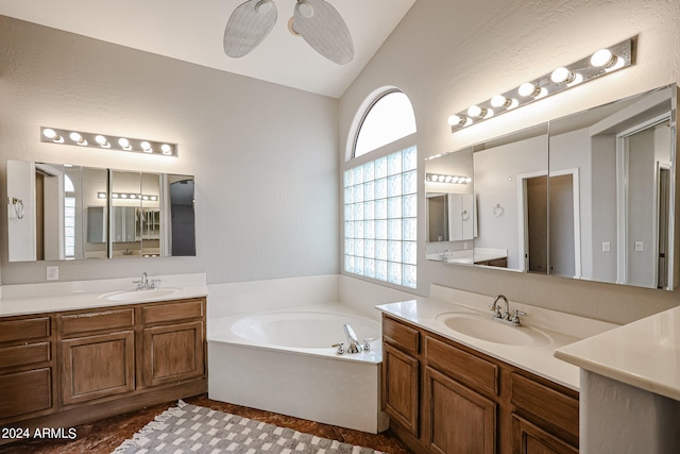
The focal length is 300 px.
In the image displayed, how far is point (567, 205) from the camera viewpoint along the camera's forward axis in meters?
1.56

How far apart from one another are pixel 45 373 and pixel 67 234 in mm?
1090

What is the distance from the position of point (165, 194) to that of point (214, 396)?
1.86m

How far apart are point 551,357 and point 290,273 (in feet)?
8.72

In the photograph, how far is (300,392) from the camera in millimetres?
2309

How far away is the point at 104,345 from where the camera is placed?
2.23 meters

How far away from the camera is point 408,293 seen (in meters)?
2.65

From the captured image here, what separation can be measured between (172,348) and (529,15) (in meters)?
3.33

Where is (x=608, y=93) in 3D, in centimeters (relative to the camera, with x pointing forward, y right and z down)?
(142, 125, -63)

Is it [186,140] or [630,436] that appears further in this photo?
[186,140]

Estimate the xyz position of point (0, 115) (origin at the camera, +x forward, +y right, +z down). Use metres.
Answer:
(2.37, -2.63, -0.87)

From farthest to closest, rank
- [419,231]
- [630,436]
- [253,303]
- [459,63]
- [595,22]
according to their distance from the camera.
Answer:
[253,303] > [419,231] > [459,63] > [595,22] > [630,436]

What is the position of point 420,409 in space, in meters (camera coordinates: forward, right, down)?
(1.80, 0.47, 1.08)

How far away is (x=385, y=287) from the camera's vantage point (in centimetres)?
293

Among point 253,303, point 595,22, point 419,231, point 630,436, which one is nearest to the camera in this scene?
point 630,436

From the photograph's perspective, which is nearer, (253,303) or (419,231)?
(419,231)

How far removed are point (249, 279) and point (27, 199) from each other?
1902mm

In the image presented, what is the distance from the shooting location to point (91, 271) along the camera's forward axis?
2.64 meters

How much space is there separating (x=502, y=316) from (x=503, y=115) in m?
1.24

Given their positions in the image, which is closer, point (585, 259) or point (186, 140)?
point (585, 259)

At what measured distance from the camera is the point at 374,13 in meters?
2.61

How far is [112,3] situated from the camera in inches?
91.7

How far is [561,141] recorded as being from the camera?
1583 millimetres
